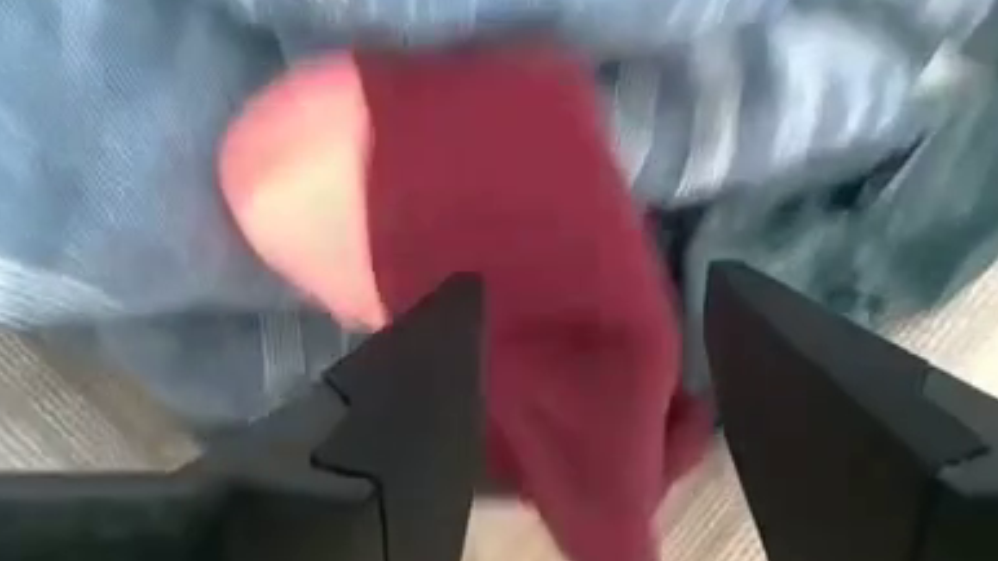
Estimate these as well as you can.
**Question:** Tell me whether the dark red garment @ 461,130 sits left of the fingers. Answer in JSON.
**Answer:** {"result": true}

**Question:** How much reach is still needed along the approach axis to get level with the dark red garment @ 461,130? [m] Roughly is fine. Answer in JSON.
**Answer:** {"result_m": 0.03}

